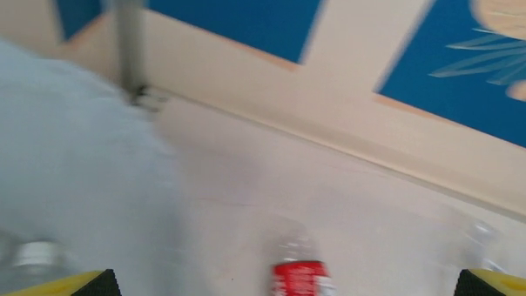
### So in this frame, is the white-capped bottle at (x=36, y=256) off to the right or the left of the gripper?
left

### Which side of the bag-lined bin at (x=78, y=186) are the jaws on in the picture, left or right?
right

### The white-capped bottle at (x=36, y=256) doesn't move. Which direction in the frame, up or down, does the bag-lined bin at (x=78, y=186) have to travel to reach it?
down

